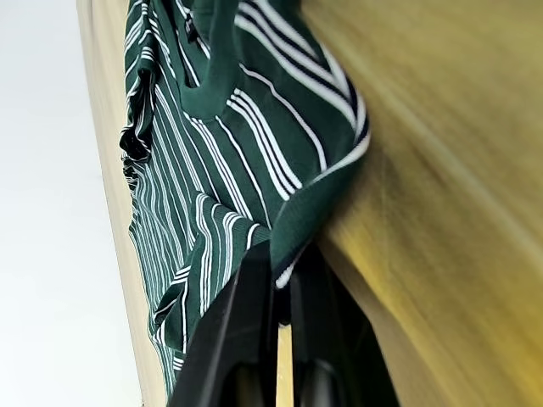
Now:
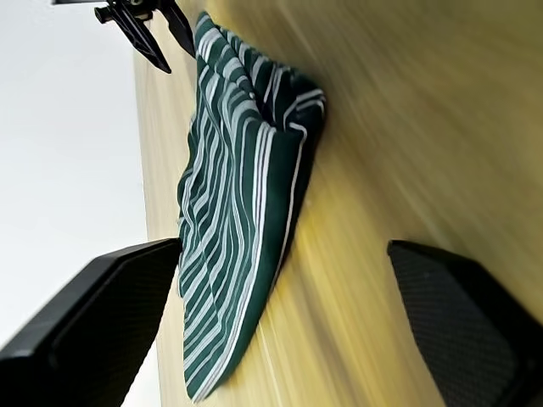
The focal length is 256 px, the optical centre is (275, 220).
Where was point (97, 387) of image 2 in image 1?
on the gripper
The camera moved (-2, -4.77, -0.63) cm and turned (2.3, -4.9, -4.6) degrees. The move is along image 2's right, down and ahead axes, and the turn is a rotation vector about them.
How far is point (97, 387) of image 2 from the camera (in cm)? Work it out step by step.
In image 1: it moves with the camera, so can't triangulate
Estimated depth ≈ 5.6 cm
